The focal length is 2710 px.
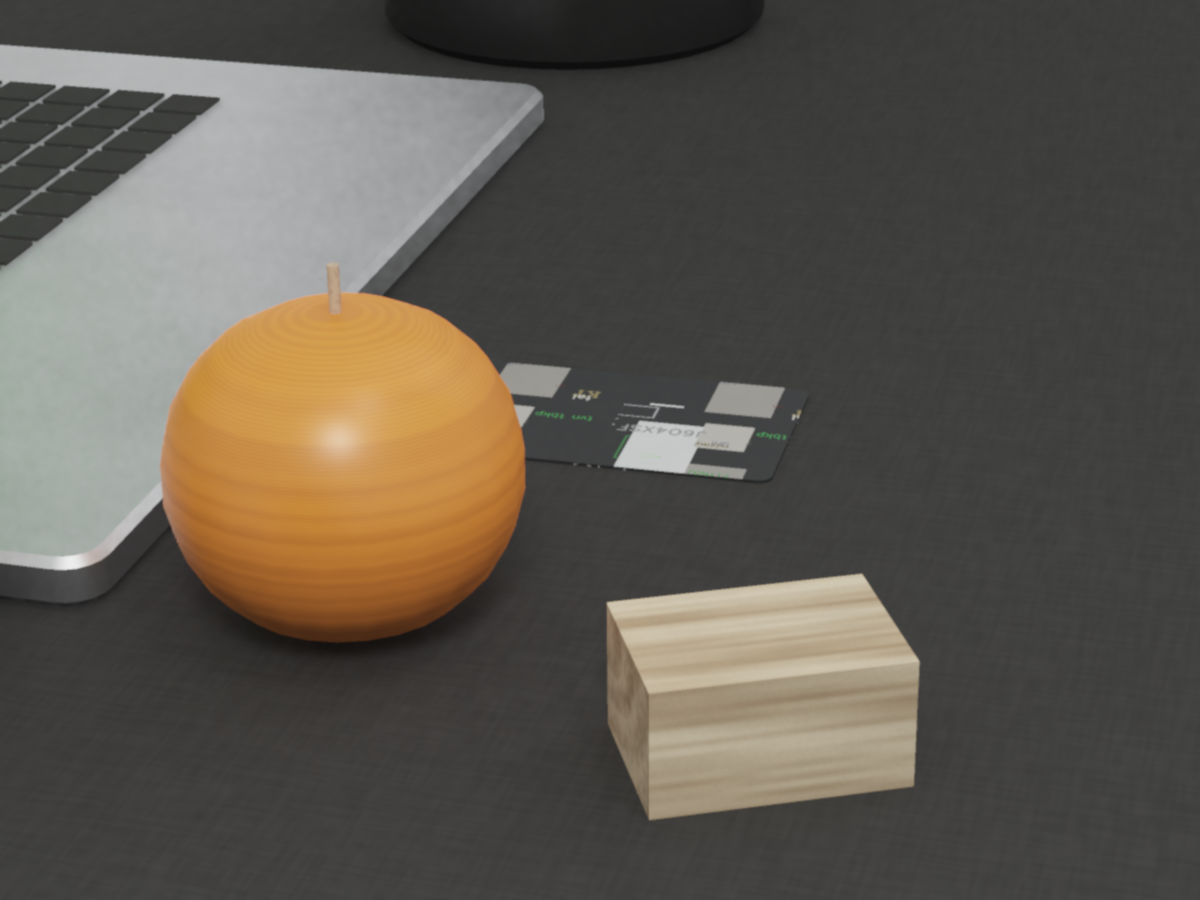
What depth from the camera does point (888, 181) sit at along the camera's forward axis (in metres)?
0.821

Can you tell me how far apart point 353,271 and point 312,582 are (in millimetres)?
206

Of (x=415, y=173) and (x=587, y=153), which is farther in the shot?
(x=587, y=153)

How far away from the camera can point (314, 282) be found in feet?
2.356

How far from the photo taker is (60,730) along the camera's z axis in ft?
1.754

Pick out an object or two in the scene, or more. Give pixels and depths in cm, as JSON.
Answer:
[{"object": "block", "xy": [760, 695], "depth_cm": 49.7}]

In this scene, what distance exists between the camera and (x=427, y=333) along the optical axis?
546 millimetres

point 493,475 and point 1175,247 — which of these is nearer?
point 493,475

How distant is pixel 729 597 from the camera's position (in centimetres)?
52.5

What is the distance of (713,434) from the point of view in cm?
65.5

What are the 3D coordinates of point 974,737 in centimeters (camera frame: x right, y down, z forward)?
(7.3, 5.6, 52.9)

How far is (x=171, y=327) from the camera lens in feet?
2.266

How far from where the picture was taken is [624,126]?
871 mm

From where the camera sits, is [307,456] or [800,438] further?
[800,438]

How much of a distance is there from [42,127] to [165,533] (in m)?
0.263

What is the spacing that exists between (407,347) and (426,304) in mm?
197

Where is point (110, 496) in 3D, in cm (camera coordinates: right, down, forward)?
(-10.9, 1.0, 60.2)

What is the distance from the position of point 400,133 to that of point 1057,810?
39.2cm
